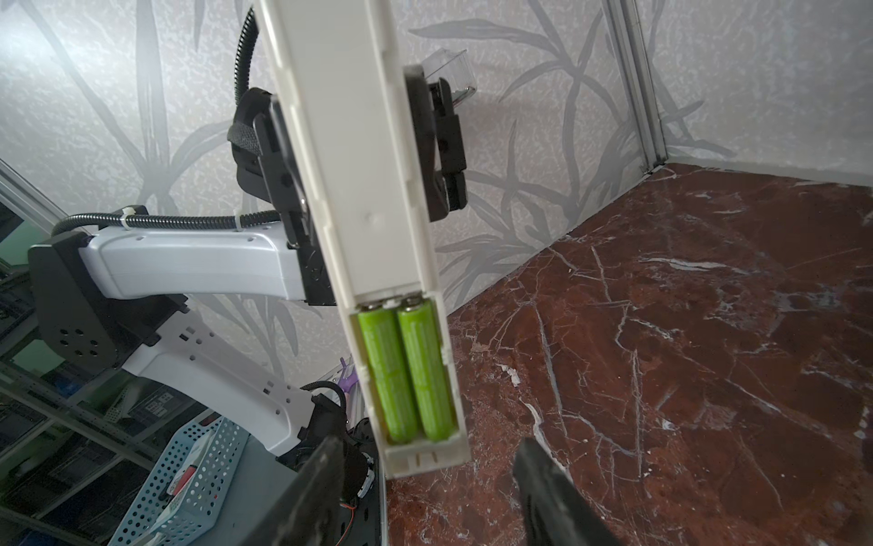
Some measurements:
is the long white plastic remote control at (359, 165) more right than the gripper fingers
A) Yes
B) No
B) No
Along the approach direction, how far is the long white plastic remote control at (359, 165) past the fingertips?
1.5 cm
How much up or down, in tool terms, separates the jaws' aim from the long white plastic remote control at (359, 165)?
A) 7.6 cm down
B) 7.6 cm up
B) 7.6 cm up
